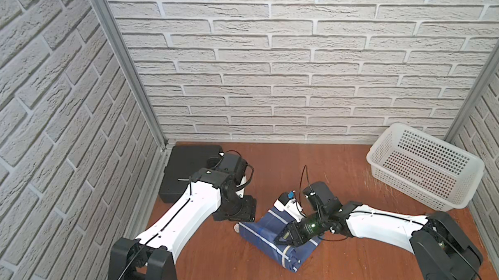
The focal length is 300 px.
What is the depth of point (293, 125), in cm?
120.5
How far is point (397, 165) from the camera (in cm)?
115.3
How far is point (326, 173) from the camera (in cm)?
113.4
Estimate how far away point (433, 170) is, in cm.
113.5
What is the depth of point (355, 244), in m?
0.95
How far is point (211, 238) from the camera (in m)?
0.96
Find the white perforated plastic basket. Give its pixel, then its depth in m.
(439, 175), 1.120 m
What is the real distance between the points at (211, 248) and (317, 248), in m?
0.34
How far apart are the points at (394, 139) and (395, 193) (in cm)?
23.4
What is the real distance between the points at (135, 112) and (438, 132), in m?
1.18
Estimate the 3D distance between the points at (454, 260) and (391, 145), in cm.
72.9
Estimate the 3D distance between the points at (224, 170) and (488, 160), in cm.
88.6
